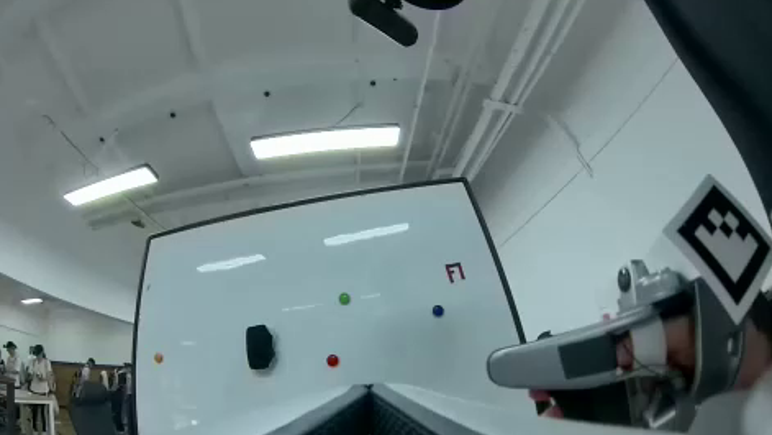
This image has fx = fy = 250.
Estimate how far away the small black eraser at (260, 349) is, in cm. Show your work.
True span ≈ 11.5 cm
Endpoints: (260, 325), (260, 370)
Apparent span = 370 − 325 = 45 px
Distance = focal length × true span / apparent span = 250 × 11.5 / 45 = 63.9 cm
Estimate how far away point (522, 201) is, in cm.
237.7
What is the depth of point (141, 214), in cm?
297.7
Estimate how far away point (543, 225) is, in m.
2.110
